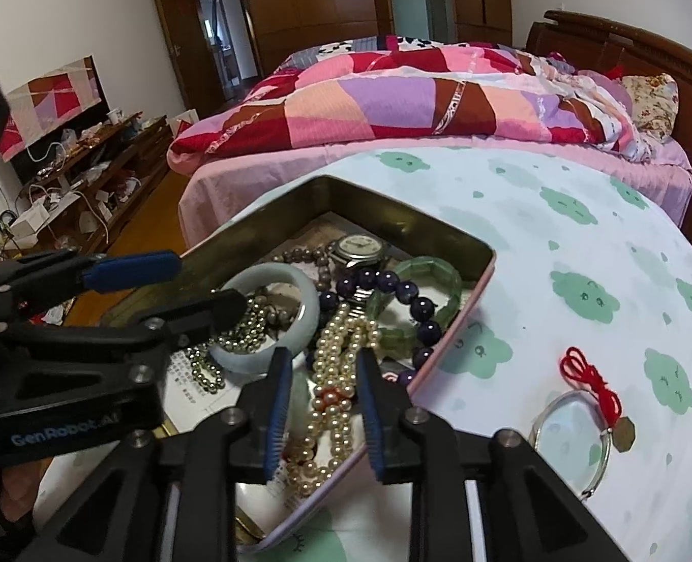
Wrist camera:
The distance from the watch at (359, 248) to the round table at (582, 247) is 20.4 centimetres.
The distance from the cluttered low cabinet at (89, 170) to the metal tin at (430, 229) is 183.7 centimetres.
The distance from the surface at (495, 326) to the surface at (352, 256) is 10.6 centimetres.
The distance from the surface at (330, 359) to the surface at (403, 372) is 3.8 centimetres.
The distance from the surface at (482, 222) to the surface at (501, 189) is 6.6 centimetres.
